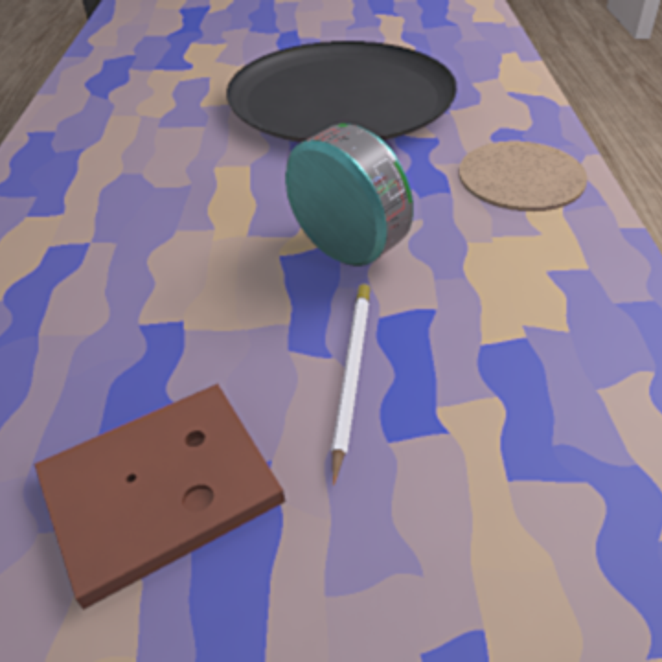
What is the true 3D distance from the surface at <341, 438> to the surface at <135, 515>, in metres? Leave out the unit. 0.100
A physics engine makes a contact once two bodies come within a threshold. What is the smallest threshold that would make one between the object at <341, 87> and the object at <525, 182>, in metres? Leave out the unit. 0.046
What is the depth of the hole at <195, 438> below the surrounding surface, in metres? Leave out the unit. 0.007
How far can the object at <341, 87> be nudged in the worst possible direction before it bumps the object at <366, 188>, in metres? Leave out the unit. 0.090
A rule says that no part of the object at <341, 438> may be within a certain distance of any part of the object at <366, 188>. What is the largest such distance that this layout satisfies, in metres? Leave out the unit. 0.015
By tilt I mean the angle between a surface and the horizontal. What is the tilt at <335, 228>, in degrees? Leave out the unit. 90
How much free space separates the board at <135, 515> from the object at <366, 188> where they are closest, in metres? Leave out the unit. 0.123
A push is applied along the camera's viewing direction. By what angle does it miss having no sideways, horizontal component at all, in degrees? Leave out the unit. 46
